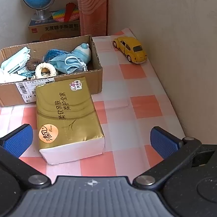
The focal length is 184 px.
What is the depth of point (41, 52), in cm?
43.5
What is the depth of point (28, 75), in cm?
37.6
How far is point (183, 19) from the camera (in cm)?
28.3
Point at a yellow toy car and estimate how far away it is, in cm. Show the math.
Pixel: (130, 48)
Edges: (124, 55), (139, 41)
Apparent size = sqrt((139 - 124)^2 + (55 - 41)^2) = 21 px
Real size: about 5.3 cm
Depth = focal length * real size / apparent size = 184 * 5.3 / 21 = 46.4 cm
